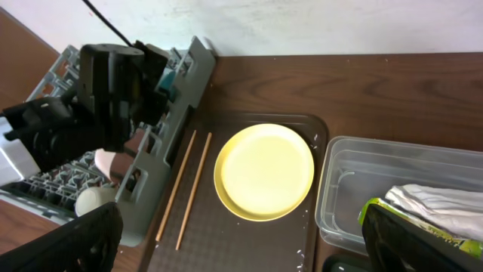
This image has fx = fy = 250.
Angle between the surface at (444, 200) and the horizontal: 22 deg
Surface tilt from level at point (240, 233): 0 deg
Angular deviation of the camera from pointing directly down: 33 deg
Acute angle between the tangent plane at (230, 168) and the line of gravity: 87 deg
